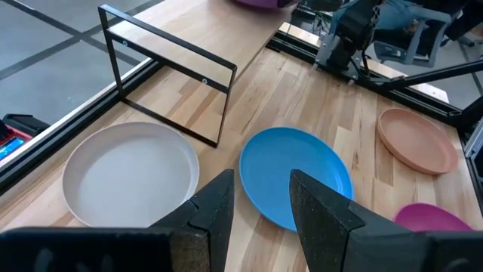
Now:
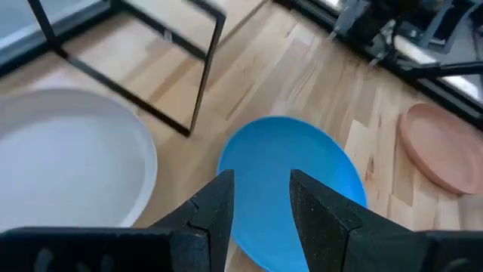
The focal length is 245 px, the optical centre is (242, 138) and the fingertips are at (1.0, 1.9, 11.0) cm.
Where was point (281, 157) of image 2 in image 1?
[283, 157]
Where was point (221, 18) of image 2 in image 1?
[234, 68]
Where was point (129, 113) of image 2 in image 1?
[176, 135]
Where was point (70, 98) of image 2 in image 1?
[137, 129]
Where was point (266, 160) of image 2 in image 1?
[273, 159]
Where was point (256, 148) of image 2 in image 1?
[265, 151]
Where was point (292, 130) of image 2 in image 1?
[290, 137]
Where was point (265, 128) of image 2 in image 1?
[270, 136]
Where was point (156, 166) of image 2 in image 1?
[198, 170]
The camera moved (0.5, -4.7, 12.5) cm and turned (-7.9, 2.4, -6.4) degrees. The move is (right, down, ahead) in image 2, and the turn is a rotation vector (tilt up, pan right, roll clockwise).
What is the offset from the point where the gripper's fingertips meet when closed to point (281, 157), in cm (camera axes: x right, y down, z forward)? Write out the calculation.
In image 1: (283, 157)
Lens distortion: small
With the camera's turn undone = (283, 157) rotated by (7.9, -2.4, 6.4) degrees = (272, 127)
Disparity in y = 127 - 157 = -30 px
Pixels from centre = 127 - 138 = -11 px
Depth = (focal length * move down - pixels from centre * move ahead) / disparity = (245 * (-4.7) - (-11) * 12.5) / (-30) = (-1151.5 - (-137.5)) / (-30) = -1014 / (-30) = 33.8 cm
Right of the camera = (x - centre x) * depth / focal length = (281 - 242) * 33.8 / 245 = 5.4 cm
Down from the camera = (y - centre y) * depth / focal length = (157 - 138) * 33.8 / 245 = 2.6 cm
From the fingertips = (right, down, depth) - fingertips = (5.4, 2.6, 33.8) - (1.0, 1.9, 11.0) = (4.4, 0.7, 22.8) cm
If I closed now, would that point be between the fingertips? no
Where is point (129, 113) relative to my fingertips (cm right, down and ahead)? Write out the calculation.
In image 1: (176, 135)
Lens distortion: small
With the camera's turn undone = (176, 135) rotated by (7.9, -2.4, 6.4) degrees = (167, 93)
Disparity in x = 167 - 129 = 38 px
Pixels from centre = 167 - 242 = -75 px
Depth = (focal length * move right - pixels from centre * move ahead) / disparity = (245 * 0.5 - (-75) * 12.5) / 38 = (122.5 - (-937.5)) / 38 = 1060 / 38 = 27.9 cm
Right of the camera = (x - centre x) * depth / focal length = (129 - 242) * 27.9 / 245 = -12.9 cm
Down from the camera = (y - centre y) * depth / focal length = (113 - 138) * 27.9 / 245 = -2.8 cm
From the fingertips = (right, down, depth) - fingertips = (-12.9, -2.8, 27.9) - (1.0, 1.9, 11.0) = (-13.9, -4.7, 16.9) cm
If I closed now, would that point be between the fingertips? no
